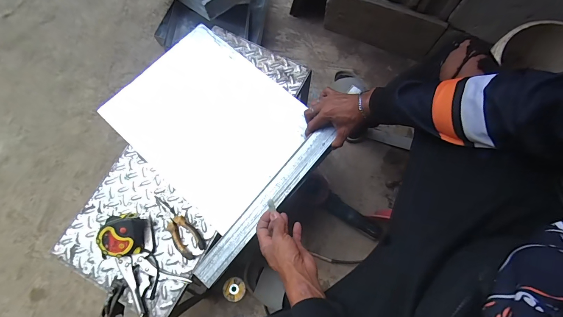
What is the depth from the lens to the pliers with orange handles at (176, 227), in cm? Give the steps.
Edges: (154, 196), (195, 256)
True size parallel to the image plane ≈ 15.7 cm
Apparent size = √((195 − 154)² + (256 − 196)²) = 73 px
Focal length ≈ 280 px
Depth = focal length × true size ÷ apparent size = 280 × 15.7 ÷ 73 = 60.2 cm
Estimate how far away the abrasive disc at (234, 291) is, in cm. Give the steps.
Edges: (234, 276), (234, 302)
True size parallel to the image plane ≈ 7.9 cm
Apparent size = 302 − 276 = 26 px
Depth = focal length × true size ÷ apparent size = 280 × 7.9 ÷ 26 = 85.1 cm
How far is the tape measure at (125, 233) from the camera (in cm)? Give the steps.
Edges: (96, 236), (145, 236)
True size parallel to the image plane ≈ 10.2 cm
Apparent size = 145 − 96 = 49 px
Depth = focal length × true size ÷ apparent size = 280 × 10.2 ÷ 49 = 58.3 cm
